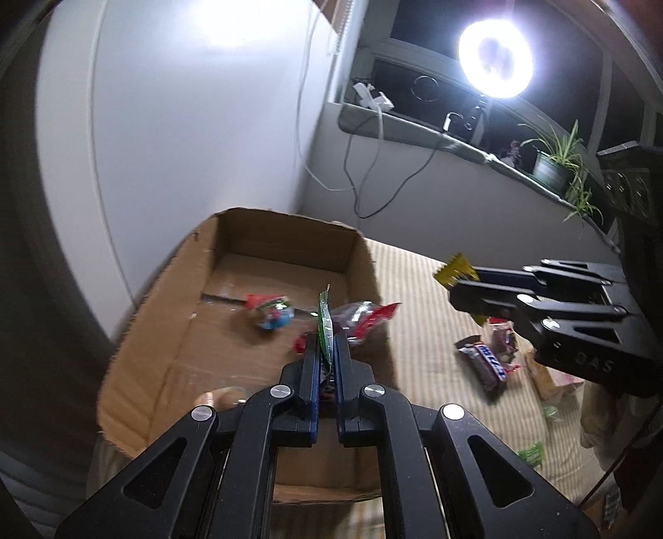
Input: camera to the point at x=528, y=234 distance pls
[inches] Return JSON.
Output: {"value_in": 24.6}
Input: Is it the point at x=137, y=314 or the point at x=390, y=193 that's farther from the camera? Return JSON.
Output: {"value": "point at x=390, y=193"}
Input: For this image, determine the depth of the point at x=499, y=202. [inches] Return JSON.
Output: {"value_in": 23.6}
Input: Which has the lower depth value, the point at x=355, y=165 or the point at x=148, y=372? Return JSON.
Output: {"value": "point at x=148, y=372"}
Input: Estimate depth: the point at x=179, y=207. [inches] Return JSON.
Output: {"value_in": 7.6}
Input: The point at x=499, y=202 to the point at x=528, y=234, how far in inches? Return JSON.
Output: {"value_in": 6.7}
